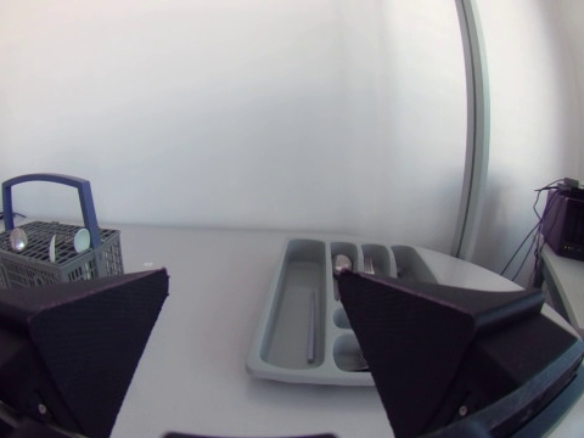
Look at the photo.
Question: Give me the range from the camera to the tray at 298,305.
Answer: About 432 mm from the camera.

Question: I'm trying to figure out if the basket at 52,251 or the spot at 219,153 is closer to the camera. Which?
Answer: Going with the basket at 52,251.

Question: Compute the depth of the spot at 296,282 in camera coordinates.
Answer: About 506 mm from the camera.

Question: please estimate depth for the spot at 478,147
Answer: Roughly 578 mm from the viewpoint.

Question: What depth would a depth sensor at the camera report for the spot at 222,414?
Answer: About 219 mm from the camera.

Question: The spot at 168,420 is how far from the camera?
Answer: Estimated at 197 mm.

